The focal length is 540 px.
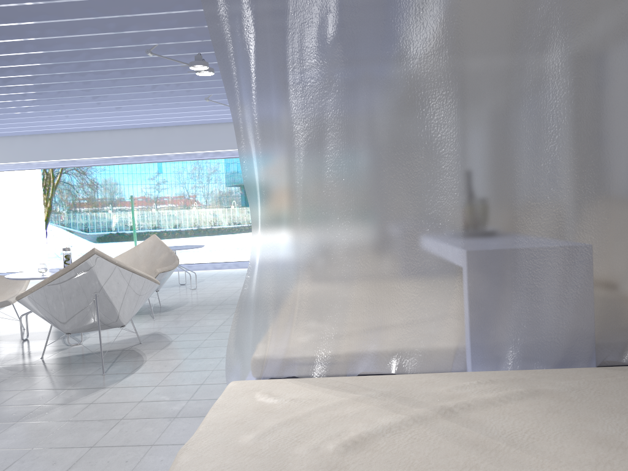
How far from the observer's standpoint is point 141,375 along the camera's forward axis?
320 cm

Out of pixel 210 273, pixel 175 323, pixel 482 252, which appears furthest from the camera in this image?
pixel 210 273

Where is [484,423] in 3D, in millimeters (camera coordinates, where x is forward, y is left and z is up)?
(1234, -386, -427)

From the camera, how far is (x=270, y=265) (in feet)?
5.82

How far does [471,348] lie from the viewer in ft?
5.84

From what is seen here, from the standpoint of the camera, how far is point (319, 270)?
181 centimetres

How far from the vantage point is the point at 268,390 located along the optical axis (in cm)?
157

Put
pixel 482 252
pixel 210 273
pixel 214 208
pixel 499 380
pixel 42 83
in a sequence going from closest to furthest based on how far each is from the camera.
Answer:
1. pixel 499 380
2. pixel 482 252
3. pixel 42 83
4. pixel 210 273
5. pixel 214 208

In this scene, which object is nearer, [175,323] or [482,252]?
[482,252]

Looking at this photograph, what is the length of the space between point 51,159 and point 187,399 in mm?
7818

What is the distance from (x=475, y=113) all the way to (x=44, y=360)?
3261 mm

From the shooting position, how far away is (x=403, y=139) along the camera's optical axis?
5.80 ft

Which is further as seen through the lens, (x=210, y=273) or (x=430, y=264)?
(x=210, y=273)

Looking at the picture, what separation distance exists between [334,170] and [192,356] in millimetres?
2223

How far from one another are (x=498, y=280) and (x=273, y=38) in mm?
1083

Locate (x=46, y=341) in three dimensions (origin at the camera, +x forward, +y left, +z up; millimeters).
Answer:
(3716, 1825, -723)

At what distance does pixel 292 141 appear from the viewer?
181 centimetres

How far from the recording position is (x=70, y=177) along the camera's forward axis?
36.2 feet

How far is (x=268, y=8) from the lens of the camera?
177 cm

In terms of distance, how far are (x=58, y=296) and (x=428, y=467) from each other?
2.86 m

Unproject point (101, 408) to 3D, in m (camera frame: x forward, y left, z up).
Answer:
(2.67, 1.04, -0.85)

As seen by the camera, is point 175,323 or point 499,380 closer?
point 499,380

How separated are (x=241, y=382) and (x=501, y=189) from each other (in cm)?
104
